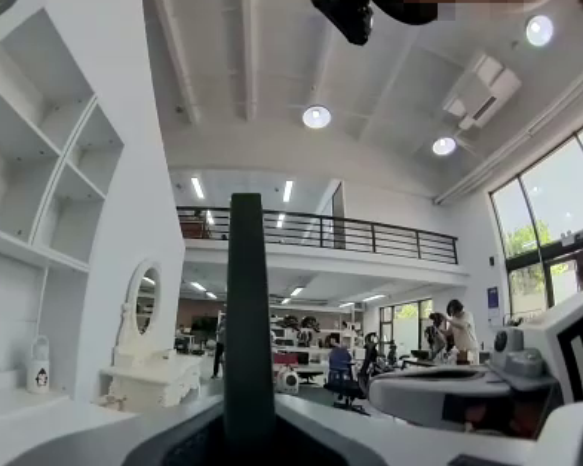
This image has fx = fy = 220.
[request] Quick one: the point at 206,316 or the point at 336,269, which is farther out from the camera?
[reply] point at 206,316
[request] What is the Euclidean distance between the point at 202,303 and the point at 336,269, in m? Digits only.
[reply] 4.71
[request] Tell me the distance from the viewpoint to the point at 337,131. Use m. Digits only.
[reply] 5.60
